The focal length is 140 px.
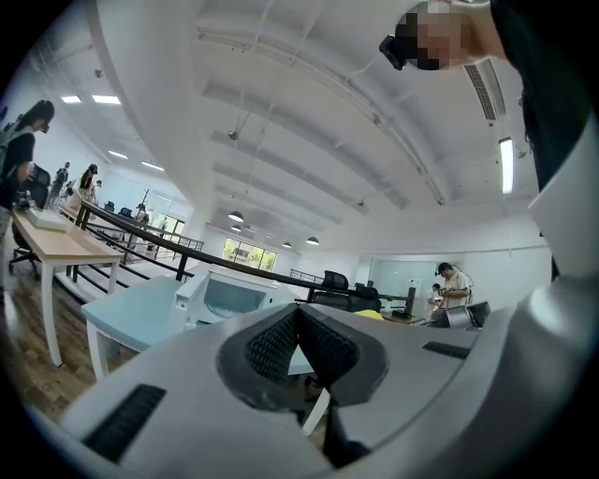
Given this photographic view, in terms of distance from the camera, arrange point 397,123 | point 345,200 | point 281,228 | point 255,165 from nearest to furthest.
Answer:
1. point 397,123
2. point 255,165
3. point 345,200
4. point 281,228

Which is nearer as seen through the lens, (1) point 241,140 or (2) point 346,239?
(1) point 241,140

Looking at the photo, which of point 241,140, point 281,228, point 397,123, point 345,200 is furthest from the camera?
point 281,228

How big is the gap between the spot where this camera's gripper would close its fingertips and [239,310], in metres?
0.778

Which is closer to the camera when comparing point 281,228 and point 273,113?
point 273,113

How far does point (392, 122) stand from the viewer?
1527mm

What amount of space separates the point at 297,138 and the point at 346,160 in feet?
3.964

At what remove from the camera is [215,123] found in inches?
100.35

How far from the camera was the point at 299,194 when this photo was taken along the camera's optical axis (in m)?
4.961

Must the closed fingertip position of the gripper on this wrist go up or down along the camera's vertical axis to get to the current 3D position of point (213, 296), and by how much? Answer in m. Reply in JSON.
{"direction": "down", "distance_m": 0.246}

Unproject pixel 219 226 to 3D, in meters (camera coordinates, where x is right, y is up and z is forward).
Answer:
(-3.591, 0.485, 5.822)

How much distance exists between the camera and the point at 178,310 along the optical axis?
221 mm

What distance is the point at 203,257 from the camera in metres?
1.171

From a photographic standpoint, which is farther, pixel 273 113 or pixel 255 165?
pixel 255 165

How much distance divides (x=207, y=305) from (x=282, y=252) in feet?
19.289

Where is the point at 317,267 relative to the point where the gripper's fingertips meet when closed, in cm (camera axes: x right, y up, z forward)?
(76.7, -122.9, 594.1)

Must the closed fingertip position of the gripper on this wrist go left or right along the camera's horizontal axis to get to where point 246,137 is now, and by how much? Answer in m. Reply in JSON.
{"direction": "left", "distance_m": 1.336}

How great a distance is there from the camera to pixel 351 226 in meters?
5.647

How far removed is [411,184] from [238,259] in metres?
6.625

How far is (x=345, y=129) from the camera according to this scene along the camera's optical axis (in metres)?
2.222

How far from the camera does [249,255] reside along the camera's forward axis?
19.824 ft

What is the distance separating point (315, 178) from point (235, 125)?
2.579 meters

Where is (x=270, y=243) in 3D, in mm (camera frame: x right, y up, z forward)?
(-1341, -278, 6461)

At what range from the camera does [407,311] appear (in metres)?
2.757

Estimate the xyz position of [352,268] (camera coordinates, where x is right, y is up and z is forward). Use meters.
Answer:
(2.095, -1.253, 5.396)

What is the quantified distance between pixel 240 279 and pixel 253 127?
3.458 m

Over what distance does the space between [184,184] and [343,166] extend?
4289 mm
